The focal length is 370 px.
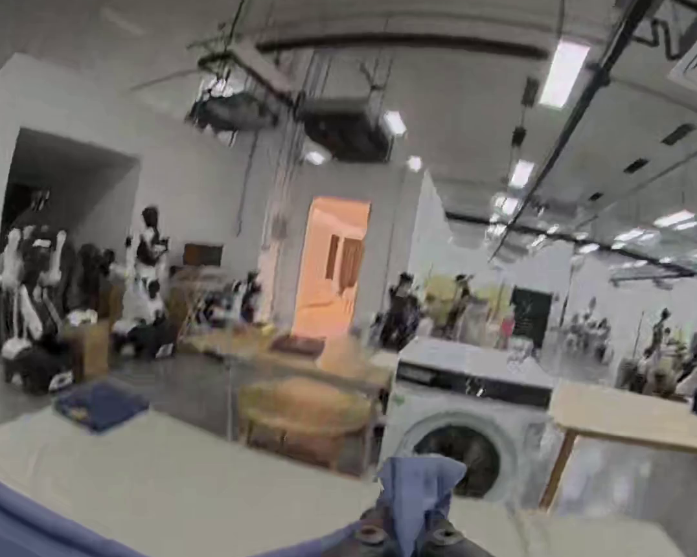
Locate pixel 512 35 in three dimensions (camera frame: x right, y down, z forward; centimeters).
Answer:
(163.0, -277.7, 328.9)

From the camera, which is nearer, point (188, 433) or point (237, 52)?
point (188, 433)

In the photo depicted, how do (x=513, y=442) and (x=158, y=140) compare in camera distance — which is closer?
(x=513, y=442)

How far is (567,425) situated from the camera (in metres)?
1.029

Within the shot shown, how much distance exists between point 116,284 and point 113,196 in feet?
4.275

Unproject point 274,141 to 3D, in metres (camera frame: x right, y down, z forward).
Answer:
(-1.279, -2.352, 6.059)

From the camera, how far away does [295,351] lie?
1.640 m

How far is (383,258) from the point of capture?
624.7cm

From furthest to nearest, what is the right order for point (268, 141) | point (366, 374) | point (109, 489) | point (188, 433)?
point (268, 141)
point (366, 374)
point (188, 433)
point (109, 489)

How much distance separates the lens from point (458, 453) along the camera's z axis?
1197 millimetres

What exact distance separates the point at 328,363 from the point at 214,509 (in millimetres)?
880

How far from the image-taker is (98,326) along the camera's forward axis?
281.6cm

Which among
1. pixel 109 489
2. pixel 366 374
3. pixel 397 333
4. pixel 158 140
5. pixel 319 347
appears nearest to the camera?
pixel 109 489

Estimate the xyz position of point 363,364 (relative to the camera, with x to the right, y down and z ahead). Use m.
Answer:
(0.063, 0.369, 1.564)

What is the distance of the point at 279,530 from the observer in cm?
63.9

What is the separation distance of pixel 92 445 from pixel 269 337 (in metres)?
1.084

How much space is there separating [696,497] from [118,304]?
631.4cm

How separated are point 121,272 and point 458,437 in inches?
144.34

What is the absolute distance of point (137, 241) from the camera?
343.5cm

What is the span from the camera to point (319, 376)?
4.712 feet

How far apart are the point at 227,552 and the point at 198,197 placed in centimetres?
573.3

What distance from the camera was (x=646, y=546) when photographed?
1.745 ft

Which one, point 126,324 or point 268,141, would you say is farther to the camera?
point 268,141
